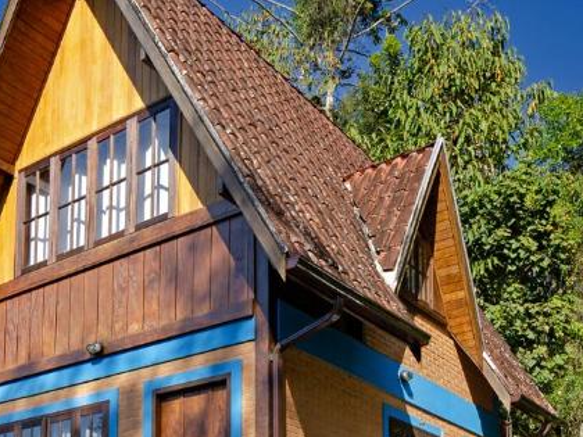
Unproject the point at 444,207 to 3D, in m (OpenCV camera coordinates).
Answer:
(1.99, -0.15, 14.94)

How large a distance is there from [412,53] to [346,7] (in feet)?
18.3

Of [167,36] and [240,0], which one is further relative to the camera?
[240,0]

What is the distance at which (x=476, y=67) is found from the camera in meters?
29.7

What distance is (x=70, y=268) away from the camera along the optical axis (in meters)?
13.5

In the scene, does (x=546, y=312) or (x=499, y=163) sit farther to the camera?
(x=499, y=163)

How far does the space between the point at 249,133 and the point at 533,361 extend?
43.2 ft

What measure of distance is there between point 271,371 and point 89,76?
5.11 m

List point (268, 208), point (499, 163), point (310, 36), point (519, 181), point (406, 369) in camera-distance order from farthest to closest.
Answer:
point (310, 36)
point (499, 163)
point (519, 181)
point (406, 369)
point (268, 208)

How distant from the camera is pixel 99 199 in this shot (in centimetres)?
1362

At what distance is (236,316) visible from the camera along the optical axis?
11.4 metres

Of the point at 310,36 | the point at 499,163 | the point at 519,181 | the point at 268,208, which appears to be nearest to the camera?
the point at 268,208

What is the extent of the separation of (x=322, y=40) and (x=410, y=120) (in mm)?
7706

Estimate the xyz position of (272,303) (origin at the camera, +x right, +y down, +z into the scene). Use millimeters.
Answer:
(-189, 841, 11238)

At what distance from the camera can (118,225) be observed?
43.7ft

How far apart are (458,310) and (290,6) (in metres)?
22.6

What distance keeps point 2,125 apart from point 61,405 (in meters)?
3.88

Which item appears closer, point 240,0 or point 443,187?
point 443,187

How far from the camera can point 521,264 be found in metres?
24.3

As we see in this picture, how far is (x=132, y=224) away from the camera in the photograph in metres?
12.9

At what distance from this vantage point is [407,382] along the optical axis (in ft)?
46.0

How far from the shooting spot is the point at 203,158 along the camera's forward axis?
12.4 metres

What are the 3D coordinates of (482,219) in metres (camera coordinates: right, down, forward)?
(4.08, 0.03, 24.60)
